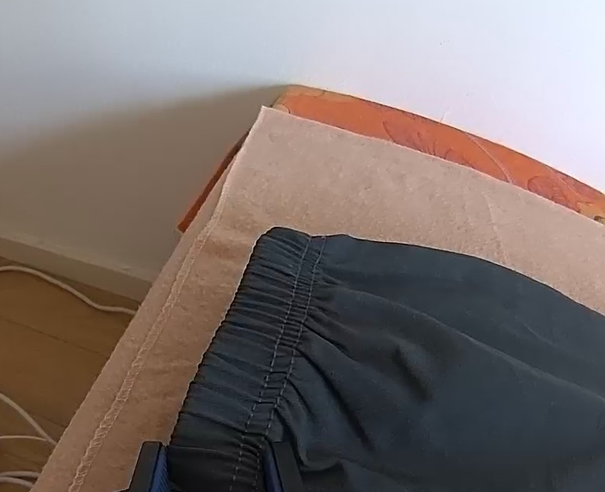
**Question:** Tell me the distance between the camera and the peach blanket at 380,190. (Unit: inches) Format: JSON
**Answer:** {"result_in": 10.7}

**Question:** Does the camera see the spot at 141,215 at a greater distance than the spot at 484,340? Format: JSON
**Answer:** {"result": true}

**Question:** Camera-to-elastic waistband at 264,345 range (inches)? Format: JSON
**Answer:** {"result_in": 5.6}

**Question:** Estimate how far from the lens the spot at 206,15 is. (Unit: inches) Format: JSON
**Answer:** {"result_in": 14.8}

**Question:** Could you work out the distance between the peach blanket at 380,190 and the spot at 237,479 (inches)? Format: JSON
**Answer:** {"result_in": 7.7}

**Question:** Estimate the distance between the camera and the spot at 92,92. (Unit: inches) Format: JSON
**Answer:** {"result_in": 17.0}

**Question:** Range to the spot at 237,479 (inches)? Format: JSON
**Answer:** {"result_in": 4.3}

